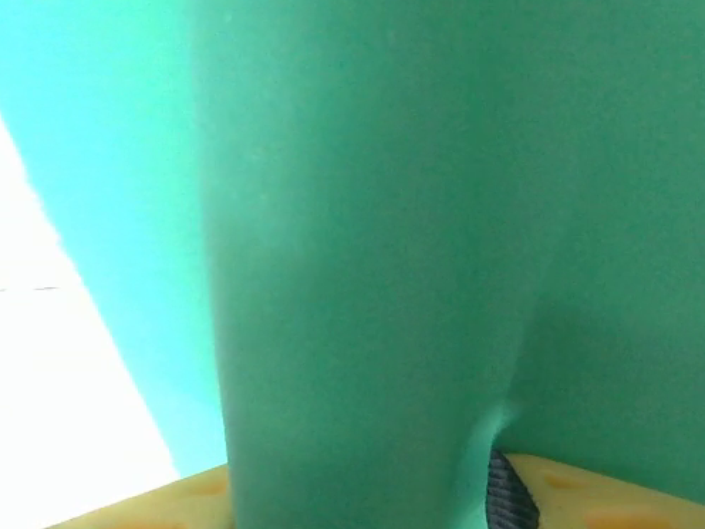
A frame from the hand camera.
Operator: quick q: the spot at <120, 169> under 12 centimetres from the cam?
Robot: Yes.
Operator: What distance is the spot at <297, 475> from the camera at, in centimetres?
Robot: Estimated at 7.0 centimetres.
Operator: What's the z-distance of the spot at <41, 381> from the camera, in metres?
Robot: I'd say 0.120 metres.
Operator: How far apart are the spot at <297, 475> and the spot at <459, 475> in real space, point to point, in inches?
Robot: Close to 1.1 inches.
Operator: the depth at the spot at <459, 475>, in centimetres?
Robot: Roughly 8.5 centimetres from the viewpoint.
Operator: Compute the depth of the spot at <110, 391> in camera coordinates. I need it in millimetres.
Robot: It's about 114 millimetres away.
